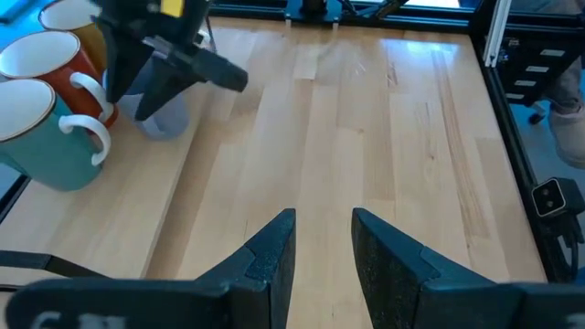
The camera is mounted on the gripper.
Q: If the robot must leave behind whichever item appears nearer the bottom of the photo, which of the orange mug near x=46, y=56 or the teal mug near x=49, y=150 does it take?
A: The orange mug
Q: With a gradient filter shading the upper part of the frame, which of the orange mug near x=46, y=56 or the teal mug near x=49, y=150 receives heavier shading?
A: The orange mug
